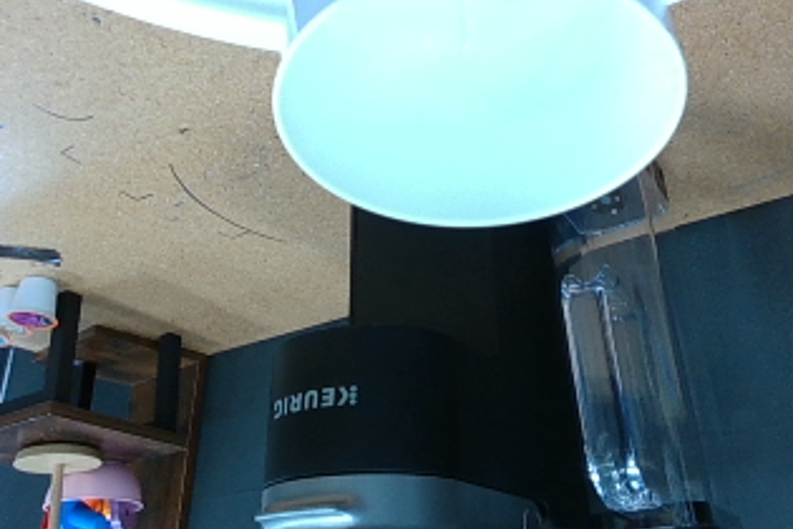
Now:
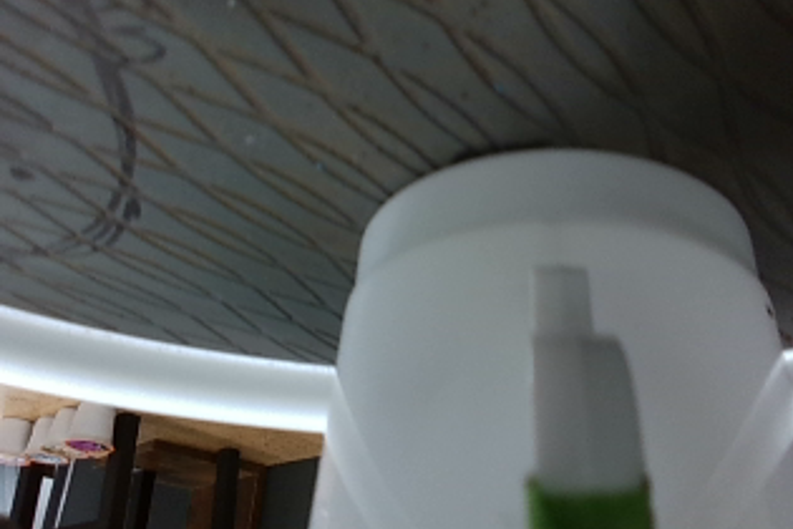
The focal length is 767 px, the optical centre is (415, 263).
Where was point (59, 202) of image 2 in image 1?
out of view
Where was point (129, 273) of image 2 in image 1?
out of view
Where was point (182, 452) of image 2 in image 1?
[124, 338]
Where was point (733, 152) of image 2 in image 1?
out of view
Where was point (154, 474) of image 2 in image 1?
[95, 367]
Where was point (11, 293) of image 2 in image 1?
out of view
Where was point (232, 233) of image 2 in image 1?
out of view
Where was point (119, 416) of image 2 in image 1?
[61, 295]
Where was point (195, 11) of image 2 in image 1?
out of view
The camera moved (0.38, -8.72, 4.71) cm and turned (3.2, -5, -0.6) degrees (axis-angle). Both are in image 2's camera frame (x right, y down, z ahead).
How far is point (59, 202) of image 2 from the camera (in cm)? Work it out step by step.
Same point in image 1: out of view, so can't triangulate
Estimated depth: about 12.5 cm
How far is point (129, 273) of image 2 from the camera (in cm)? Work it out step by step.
Same point in image 1: out of view, so can't triangulate
Estimated depth: about 14.3 cm
